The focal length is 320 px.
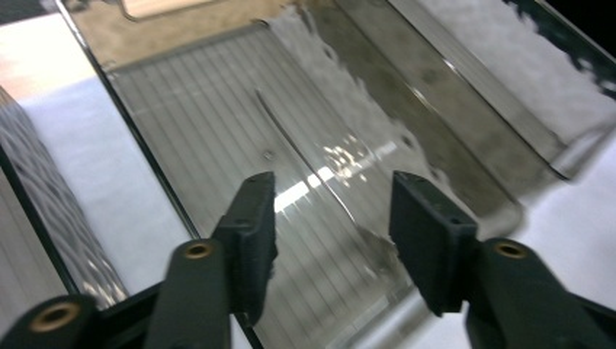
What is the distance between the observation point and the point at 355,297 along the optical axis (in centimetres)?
20.6

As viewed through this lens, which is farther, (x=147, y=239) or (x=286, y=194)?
(x=286, y=194)

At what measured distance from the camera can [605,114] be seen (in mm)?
274

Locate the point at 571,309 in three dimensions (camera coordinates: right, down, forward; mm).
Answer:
(44, 22, 52)

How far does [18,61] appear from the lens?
0.229 m

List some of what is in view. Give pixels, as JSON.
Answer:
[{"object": "slender clear plastic utensil", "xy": [320, 181]}]

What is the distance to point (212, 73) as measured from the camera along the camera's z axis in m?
0.258

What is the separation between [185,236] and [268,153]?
82 millimetres

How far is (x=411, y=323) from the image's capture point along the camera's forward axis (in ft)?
0.682

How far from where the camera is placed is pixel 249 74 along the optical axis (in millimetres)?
266

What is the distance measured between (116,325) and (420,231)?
0.072 m

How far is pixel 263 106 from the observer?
0.255m

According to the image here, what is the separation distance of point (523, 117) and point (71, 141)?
15.56 inches

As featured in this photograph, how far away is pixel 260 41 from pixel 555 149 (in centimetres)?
30.0

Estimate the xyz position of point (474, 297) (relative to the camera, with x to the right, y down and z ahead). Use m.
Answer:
(0.037, 0.027, 0.070)

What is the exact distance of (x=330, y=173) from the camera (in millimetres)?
241

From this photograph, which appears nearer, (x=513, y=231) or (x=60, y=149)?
(x=60, y=149)

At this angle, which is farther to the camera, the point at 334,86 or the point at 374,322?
the point at 334,86
